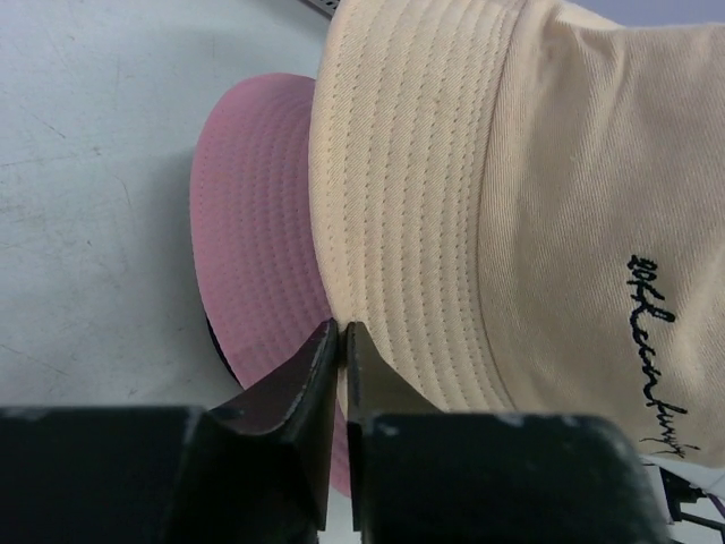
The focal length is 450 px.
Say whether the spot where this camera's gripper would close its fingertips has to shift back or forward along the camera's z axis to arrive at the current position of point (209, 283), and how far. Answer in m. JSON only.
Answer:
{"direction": "forward", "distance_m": 0.051}

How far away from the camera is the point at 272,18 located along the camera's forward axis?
1.290ft

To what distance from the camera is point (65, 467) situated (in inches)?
1.20

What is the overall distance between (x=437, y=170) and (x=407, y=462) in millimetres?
134

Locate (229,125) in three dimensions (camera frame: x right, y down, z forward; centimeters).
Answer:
(-6.4, -7.5, 21.8)

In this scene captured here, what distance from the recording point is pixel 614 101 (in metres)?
0.14

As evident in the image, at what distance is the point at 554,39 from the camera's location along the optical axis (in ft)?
0.52

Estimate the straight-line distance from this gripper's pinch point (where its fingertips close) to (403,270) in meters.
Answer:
0.03

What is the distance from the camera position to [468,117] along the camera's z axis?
15.5 centimetres

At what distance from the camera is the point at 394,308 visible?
154mm

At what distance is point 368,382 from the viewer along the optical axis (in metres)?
0.09

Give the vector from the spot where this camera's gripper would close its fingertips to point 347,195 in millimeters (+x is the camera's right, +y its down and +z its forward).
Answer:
(1, -44, -3)

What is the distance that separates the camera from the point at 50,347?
0.670 ft

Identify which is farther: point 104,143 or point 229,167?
point 104,143

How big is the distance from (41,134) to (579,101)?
24.7cm

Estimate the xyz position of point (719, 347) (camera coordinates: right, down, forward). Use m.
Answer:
(0.110, 0.021, 0.134)

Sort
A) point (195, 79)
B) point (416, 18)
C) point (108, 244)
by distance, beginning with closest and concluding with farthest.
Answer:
point (416, 18)
point (108, 244)
point (195, 79)

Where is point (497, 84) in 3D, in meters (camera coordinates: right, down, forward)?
(0.049, -0.068, 0.157)

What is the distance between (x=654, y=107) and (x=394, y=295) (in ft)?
0.34

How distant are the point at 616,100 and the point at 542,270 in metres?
0.06

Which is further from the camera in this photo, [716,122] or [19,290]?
[19,290]

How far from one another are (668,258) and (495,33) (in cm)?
9.8

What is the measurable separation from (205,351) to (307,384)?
194 mm

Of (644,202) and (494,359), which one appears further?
(494,359)

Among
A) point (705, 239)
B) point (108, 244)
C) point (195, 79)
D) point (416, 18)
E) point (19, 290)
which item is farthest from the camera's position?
point (195, 79)

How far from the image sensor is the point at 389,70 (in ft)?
0.49

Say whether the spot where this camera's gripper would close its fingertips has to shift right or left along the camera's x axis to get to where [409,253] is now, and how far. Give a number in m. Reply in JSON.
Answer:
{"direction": "right", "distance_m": 0.022}
